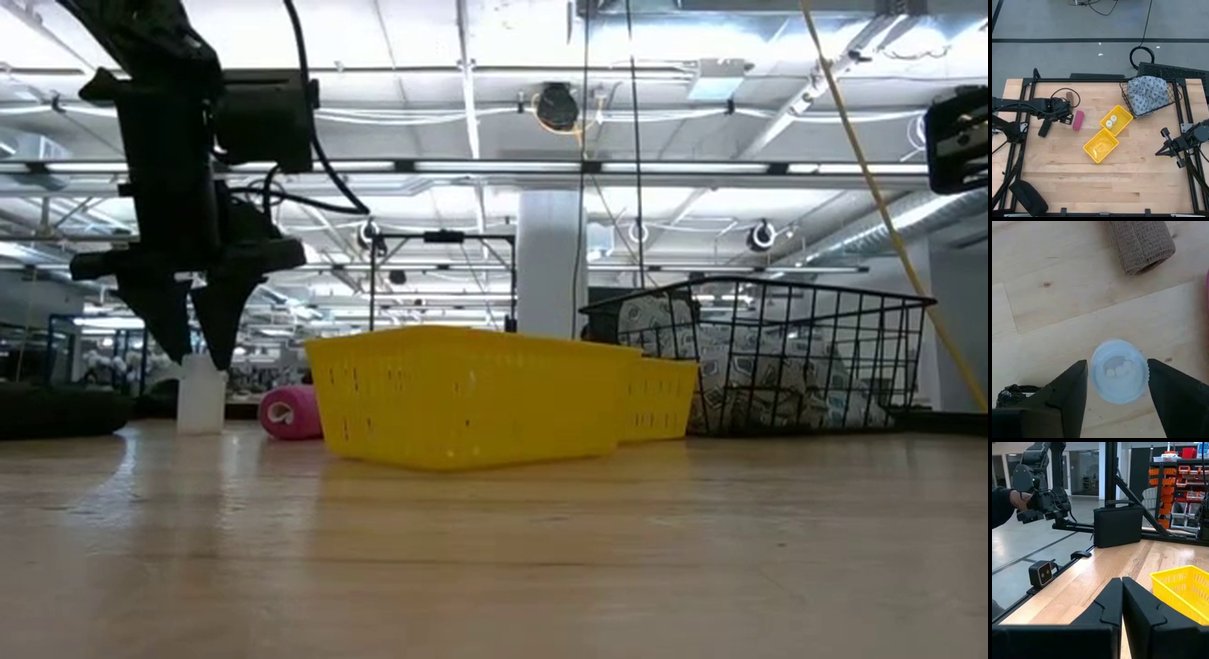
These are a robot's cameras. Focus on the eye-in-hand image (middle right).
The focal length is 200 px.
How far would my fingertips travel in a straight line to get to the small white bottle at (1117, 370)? 0.5 cm.
